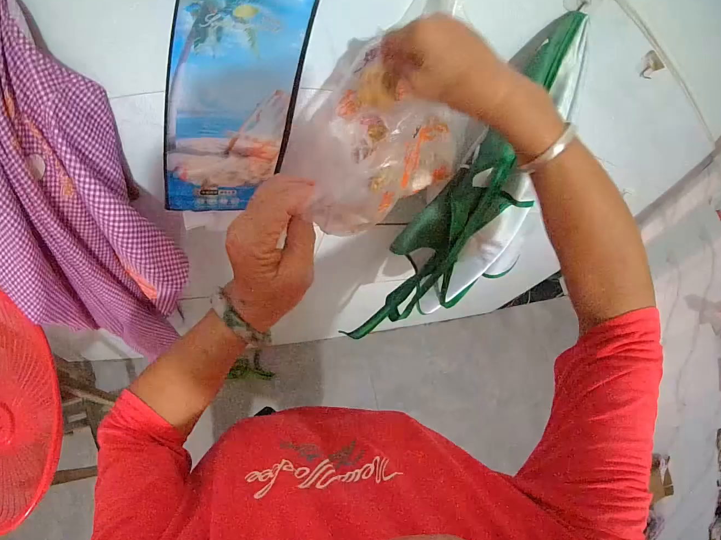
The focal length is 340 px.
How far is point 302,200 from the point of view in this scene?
0.237 m

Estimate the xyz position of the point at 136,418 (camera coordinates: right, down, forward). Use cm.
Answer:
(-20.1, 13.5, 23.8)

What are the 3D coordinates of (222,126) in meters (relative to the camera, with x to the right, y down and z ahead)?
(-0.130, -0.141, 0.289)

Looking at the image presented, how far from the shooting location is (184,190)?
33.0 centimetres

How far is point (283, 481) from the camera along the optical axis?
0.784ft

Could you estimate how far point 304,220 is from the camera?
0.255 m

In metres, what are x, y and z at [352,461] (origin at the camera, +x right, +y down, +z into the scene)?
(-0.005, 0.179, 0.282)

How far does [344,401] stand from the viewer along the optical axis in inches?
52.44

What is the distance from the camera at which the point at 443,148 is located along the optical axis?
0.386 m

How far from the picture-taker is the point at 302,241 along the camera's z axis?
25.3 centimetres

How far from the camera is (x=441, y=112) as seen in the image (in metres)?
0.338

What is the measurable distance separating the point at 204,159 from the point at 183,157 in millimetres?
23

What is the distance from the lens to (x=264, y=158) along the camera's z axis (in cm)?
33.2
